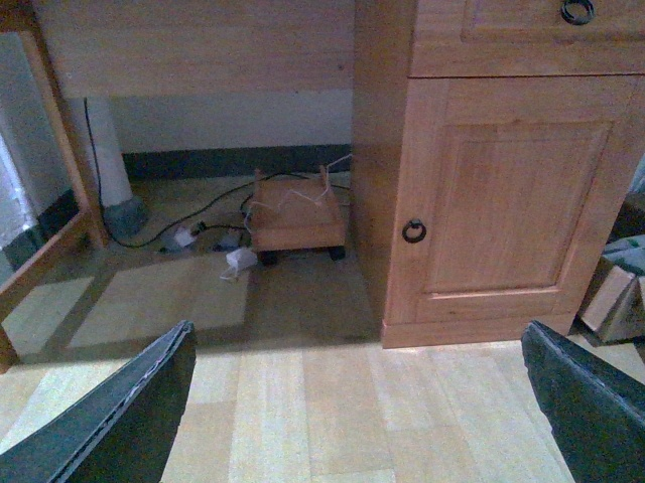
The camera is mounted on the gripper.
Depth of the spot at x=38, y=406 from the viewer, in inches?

29 inches

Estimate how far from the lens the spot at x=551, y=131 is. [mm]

619 millimetres

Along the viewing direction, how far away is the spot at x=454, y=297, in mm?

767 millimetres

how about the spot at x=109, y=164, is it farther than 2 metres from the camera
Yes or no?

no

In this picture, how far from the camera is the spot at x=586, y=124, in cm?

61 centimetres

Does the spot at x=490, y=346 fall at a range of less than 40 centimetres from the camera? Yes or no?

no

